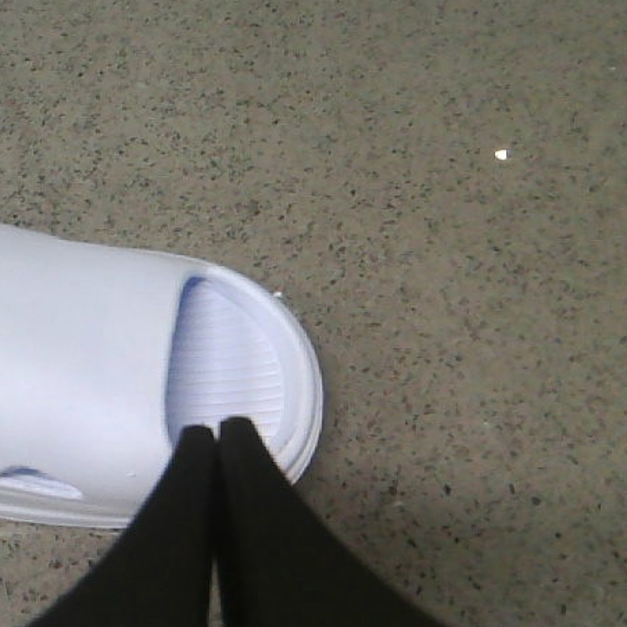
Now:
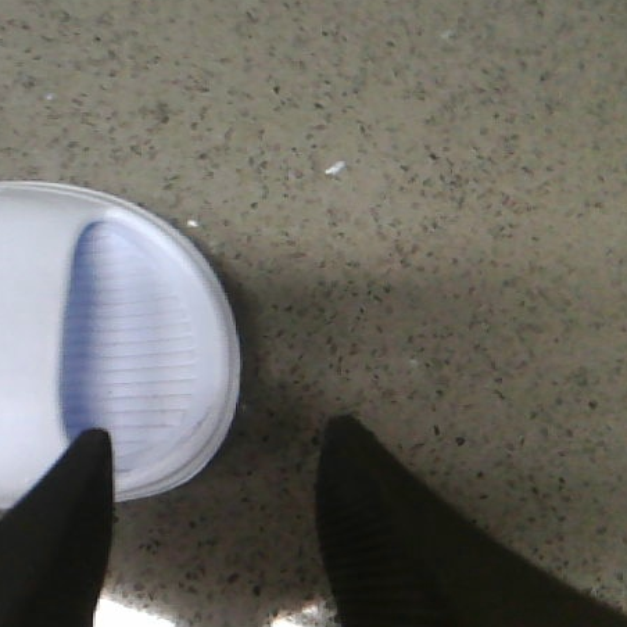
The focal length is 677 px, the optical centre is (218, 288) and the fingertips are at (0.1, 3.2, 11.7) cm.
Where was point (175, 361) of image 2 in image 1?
[263, 396]
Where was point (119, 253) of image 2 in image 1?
[217, 306]
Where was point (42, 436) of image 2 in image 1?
[149, 434]
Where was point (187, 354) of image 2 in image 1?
[274, 389]
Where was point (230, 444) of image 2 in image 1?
[310, 486]
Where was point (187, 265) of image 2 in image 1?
[276, 313]
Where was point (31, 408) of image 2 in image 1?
[141, 409]
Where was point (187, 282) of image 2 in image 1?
[276, 327]
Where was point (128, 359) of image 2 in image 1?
[221, 394]
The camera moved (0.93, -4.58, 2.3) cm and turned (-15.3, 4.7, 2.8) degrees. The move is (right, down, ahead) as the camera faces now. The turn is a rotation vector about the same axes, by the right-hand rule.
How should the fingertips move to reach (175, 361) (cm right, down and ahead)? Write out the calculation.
Same point in image 1: (263, 396)
Lens distortion: small
Without the rotation = (263, 396) rotated by (15.3, -4.7, -2.8) degrees = (208, 213)
Parallax in y = 213 - 361 = -148 px
Pixels from centre = 213 - 288 = -75 px
Depth = (focal length · move down - pixels from centre · move ahead) / parallax = (677 · (-4.58) - (-75) · 2.3) / (-148) = (-3100.66 - (-172.5)) / (-148) = -2928.16 / (-148) = 19.8 cm
Right of the camera = (x - centre x) · depth / focal length = (175 - 218) · 19.8 / 677 = -1.3 cm
Down from the camera = (y - centre y) · depth / focal length = (361 - 288) · 19.8 / 677 = 2.1 cm
From the fingertips = (right, down, depth) - fingertips = (-1.3, 2.1, 19.8) - (0.1, 3.2, 11.7) = (-1.4, -1.1, 8.1) cm
If I closed now, would that point be between the fingertips? no
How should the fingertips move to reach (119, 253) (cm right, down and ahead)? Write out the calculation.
Same point in image 1: (217, 306)
Lens distortion: small
Without the rotation = (217, 306) rotated by (15.3, -4.7, -2.8) degrees = (157, 123)
Parallax in y = 123 - 253 = -130 px
Pixels from centre = 123 - 288 = -165 px
Depth = (focal length · move down - pixels from centre · move ahead) / parallax = (677 · (-4.58) - (-165) · 2.3) / (-130) = (-3100.66 - (-379.5)) / (-130) = -2721.16 / (-130) = 20.9 cm
Right of the camera = (x - centre x) · depth / focal length = (119 - 218) · 20.9 / 677 = -3.1 cm
Down from the camera = (y - centre y) · depth / focal length = (253 - 288) · 20.9 / 677 = -1.1 cm
From the fingertips = (right, down, depth) - fingertips = (-3.1, -1.1, 20.9) - (0.1, 3.2, 11.7) = (-3.2, -4.3, 9.2) cm
If I closed now, would that point be between the fingertips? no
